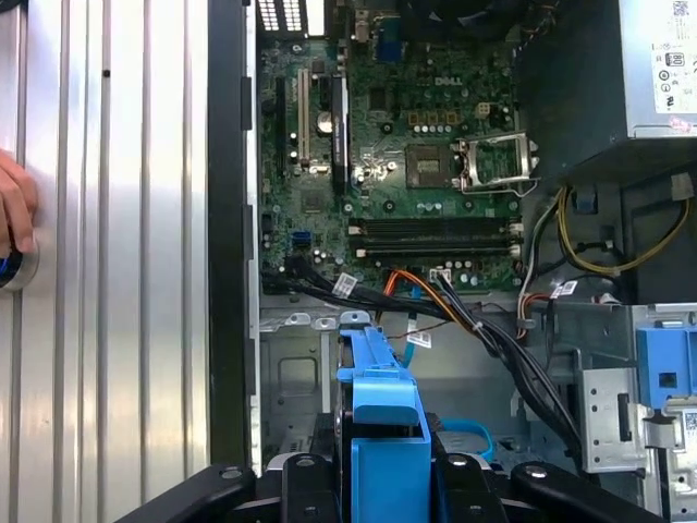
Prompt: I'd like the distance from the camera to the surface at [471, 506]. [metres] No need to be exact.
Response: 0.10 metres, roughly.

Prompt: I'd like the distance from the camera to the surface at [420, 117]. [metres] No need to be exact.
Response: 0.41 metres, roughly.

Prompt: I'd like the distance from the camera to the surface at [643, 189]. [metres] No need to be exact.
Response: 0.39 metres, roughly.

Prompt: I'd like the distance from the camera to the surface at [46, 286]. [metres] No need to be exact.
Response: 0.41 metres, roughly.

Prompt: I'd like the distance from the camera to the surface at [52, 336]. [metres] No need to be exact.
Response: 0.41 metres, roughly.

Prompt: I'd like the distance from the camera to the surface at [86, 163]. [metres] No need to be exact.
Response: 0.42 metres, roughly.

